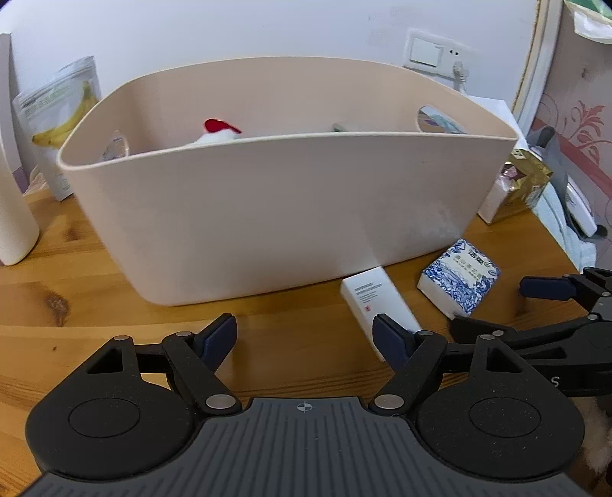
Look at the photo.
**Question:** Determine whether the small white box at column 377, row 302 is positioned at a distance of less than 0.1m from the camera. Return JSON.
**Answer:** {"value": false}

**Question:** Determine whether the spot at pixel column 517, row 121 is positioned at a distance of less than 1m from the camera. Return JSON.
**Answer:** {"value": true}

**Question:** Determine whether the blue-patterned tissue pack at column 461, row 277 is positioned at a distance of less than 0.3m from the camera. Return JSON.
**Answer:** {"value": true}

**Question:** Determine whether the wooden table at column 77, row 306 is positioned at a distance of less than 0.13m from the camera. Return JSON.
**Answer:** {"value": false}

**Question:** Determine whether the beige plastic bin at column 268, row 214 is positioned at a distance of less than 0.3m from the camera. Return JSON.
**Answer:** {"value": true}

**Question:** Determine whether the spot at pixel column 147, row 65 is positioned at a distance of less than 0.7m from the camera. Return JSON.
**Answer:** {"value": true}

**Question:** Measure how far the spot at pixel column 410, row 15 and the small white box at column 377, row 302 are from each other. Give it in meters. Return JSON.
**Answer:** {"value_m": 0.539}

